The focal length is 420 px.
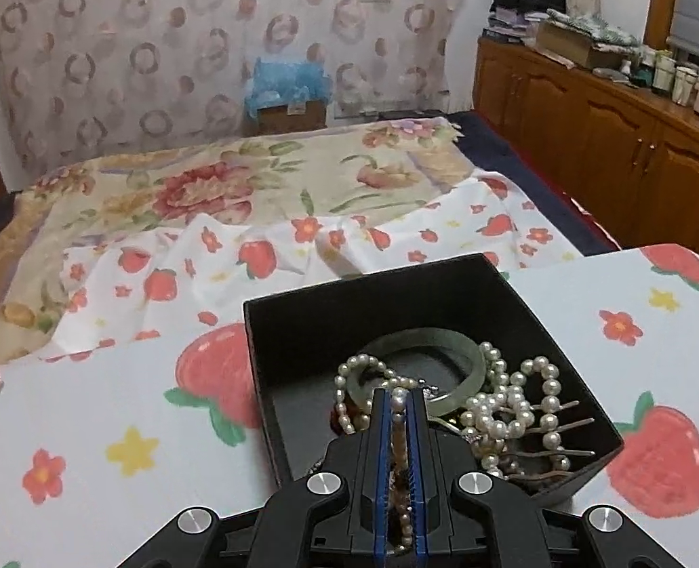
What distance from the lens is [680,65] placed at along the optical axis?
1095 millimetres

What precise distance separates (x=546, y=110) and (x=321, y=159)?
1084 mm

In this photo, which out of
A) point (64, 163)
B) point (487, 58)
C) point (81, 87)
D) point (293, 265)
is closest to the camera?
point (293, 265)

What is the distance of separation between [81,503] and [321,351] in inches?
6.38

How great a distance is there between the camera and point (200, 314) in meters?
0.62

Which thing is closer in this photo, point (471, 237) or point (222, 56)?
point (471, 237)

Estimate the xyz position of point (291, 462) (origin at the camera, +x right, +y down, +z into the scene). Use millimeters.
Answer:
(-30, 86, 189)

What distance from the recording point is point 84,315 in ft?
1.90

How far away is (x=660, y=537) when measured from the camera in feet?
0.45

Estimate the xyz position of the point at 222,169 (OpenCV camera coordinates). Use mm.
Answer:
(-347, -309, 1065)

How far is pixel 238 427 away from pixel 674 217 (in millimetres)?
1402

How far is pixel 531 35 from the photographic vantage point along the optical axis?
4.978 feet

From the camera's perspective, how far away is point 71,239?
31.65 inches

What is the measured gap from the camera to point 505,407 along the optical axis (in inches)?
6.55

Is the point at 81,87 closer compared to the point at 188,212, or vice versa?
the point at 188,212

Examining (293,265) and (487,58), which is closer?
(293,265)

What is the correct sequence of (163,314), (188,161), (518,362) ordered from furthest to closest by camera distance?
(188,161)
(163,314)
(518,362)

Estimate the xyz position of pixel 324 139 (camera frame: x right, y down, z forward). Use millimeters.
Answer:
(-80, -422, 1178)

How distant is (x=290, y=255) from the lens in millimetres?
726

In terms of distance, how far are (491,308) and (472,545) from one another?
16.2cm

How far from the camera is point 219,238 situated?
0.78 metres

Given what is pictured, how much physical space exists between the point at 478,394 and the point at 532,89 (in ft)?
6.04
